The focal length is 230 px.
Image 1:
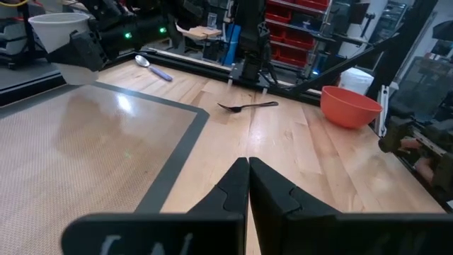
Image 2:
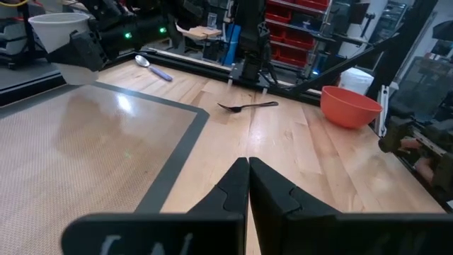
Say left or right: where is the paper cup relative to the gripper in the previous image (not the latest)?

left

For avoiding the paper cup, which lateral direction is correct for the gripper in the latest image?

right

